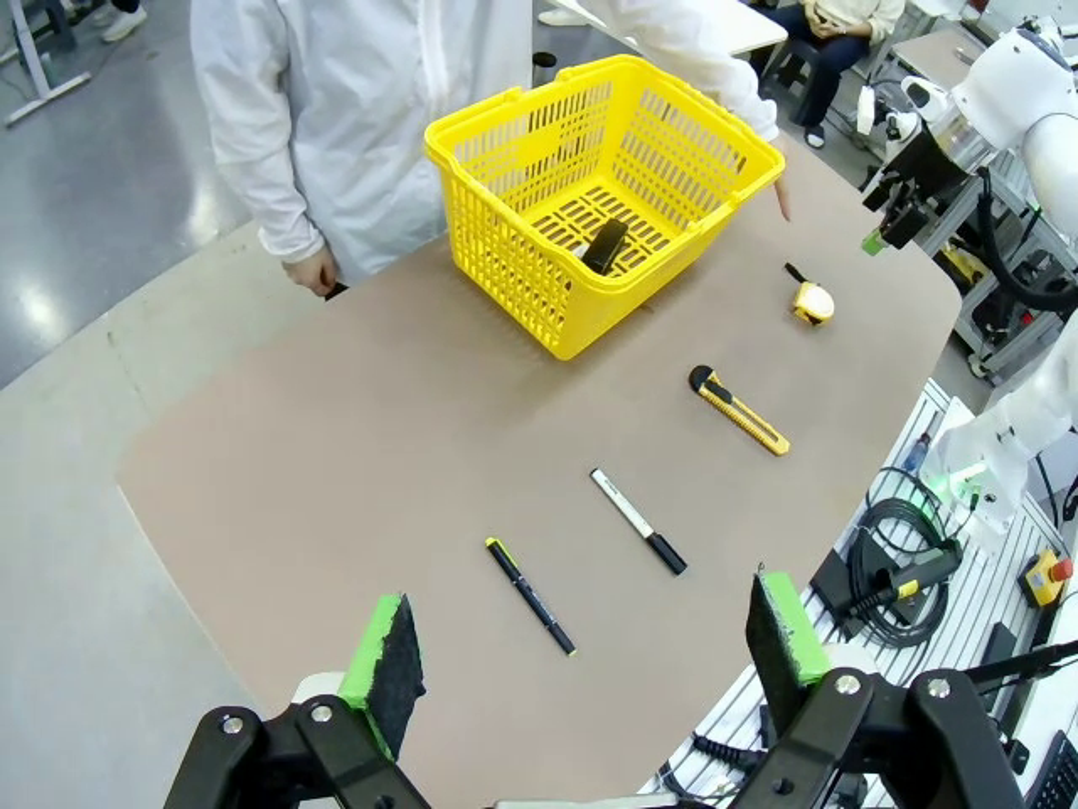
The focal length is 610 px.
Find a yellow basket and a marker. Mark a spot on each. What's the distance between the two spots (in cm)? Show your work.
Yellow basket: at (615, 142), depth ≈ 76.9 cm
Marker: at (652, 538), depth ≈ 59.3 cm
Gap across the image ≈ 49.1 cm
Depth gap = 76.9 - 59.3 = 17.6 cm
Distance = √(gap across the image² + depth gap²) = √(49.1² + 17.6²) = 52.2 cm
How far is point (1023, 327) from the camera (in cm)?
188.9
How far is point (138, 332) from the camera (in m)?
1.561
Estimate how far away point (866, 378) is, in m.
0.757
